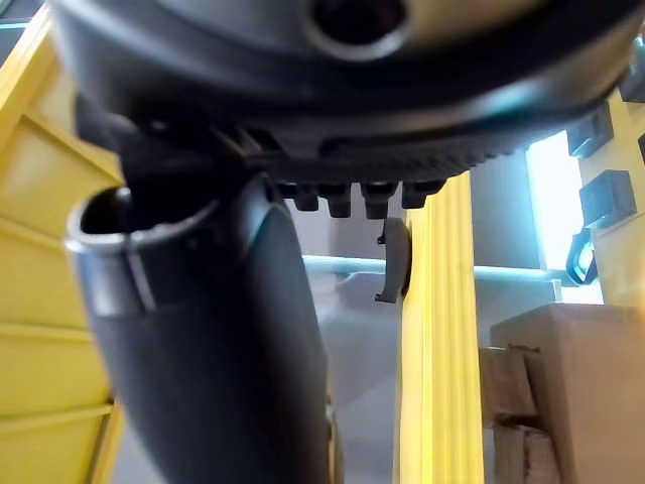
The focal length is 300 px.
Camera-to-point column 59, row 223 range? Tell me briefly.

Somewhere near 523mm.

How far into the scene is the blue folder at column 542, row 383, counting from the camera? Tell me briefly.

I don't see the blue folder anywhere in the frame.

